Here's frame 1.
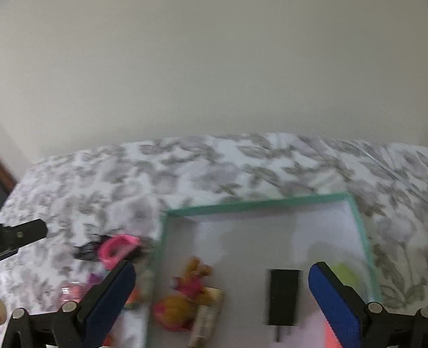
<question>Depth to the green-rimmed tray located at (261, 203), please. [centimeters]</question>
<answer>23.6</answer>
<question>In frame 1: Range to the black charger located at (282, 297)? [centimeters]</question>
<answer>14.7</answer>
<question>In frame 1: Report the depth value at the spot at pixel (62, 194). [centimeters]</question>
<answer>40.1</answer>
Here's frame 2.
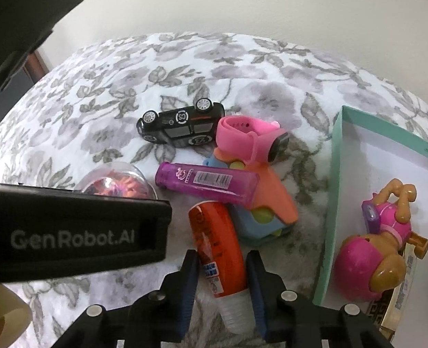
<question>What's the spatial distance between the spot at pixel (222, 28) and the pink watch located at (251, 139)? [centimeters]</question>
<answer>34.9</answer>
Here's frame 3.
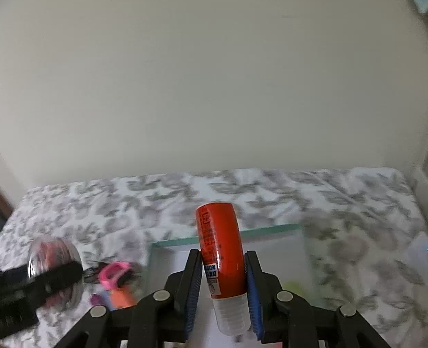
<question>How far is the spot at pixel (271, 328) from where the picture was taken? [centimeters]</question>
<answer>5.9</answer>
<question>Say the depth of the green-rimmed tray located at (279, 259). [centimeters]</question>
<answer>27.1</answer>
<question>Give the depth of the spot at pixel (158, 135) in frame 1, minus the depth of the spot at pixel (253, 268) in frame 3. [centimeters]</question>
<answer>35.9</answer>
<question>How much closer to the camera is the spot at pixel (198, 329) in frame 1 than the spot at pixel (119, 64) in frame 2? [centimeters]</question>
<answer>16.6</answer>
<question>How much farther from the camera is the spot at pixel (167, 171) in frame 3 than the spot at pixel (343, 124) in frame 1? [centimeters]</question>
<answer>17.4</answer>
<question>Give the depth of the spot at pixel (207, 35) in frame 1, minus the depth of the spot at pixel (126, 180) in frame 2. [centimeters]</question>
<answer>16.1</answer>
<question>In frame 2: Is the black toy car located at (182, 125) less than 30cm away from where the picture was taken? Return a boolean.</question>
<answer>True</answer>
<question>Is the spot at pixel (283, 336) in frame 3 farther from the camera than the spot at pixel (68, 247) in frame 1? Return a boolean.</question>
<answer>False</answer>
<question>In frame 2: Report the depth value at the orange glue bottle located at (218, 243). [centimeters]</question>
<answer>10.4</answer>
